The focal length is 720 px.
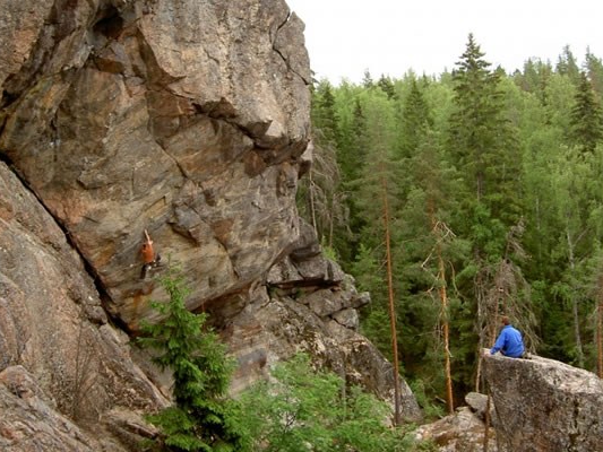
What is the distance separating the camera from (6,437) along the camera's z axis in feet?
29.9

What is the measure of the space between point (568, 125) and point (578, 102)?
5118 mm

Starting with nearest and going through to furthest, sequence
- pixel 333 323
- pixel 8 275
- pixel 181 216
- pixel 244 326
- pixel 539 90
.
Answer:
pixel 8 275, pixel 181 216, pixel 244 326, pixel 333 323, pixel 539 90

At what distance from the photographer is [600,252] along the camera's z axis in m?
28.8

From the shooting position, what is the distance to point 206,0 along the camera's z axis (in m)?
17.2

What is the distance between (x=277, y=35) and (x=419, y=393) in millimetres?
16821

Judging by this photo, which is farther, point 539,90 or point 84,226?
point 539,90

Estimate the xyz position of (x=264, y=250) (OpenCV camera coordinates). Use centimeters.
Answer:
(-110, 72, 2116)

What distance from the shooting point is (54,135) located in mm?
15143

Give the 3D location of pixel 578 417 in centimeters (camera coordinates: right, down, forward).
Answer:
(513, 355, 1337)

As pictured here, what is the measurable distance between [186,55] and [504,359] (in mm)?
9658

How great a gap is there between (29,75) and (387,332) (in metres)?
21.2

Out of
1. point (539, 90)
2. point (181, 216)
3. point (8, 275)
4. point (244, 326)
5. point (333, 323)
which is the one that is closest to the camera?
point (8, 275)

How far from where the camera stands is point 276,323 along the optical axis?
2616cm

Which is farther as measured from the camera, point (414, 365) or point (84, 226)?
point (414, 365)

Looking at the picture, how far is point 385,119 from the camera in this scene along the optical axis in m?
48.2

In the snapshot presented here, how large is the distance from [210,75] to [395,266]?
55.8 ft

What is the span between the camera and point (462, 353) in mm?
29397

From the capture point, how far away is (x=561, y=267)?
3610cm

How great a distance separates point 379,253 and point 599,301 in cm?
1081

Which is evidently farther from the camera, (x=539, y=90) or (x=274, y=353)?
(x=539, y=90)

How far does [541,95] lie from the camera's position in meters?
62.2

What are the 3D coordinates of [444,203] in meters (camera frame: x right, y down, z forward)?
(6.16, -0.95, 31.17)
